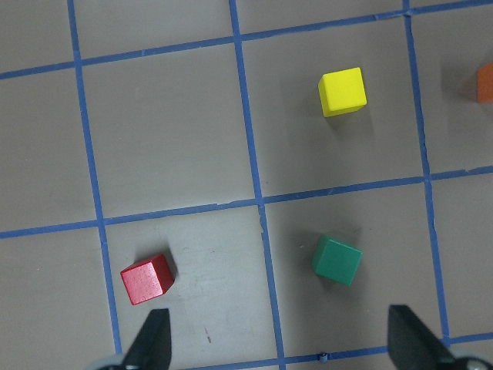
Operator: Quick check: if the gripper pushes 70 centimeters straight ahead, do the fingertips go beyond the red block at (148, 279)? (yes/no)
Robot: Yes.
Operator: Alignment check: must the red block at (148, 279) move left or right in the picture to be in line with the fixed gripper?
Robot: right
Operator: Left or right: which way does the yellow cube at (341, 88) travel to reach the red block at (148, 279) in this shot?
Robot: left
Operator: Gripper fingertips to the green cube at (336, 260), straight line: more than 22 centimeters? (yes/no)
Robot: Yes.
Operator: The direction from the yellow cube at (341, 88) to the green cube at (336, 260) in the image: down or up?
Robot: down
